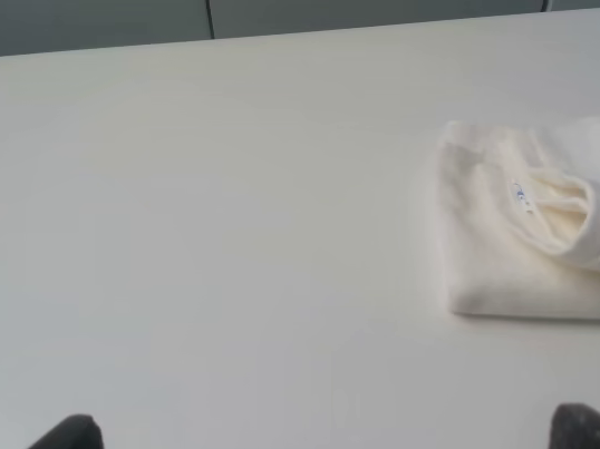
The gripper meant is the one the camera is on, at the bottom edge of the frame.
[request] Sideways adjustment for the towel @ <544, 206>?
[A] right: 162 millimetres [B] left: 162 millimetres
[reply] A
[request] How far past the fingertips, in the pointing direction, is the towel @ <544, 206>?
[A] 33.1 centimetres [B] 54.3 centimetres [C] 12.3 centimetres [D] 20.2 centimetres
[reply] A
